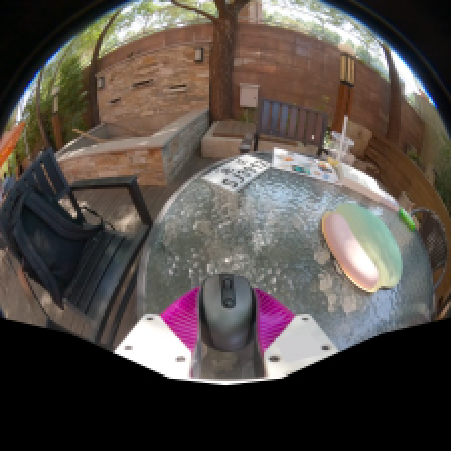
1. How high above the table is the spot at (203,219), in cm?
About 0.0 cm
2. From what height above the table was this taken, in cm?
About 20.9 cm
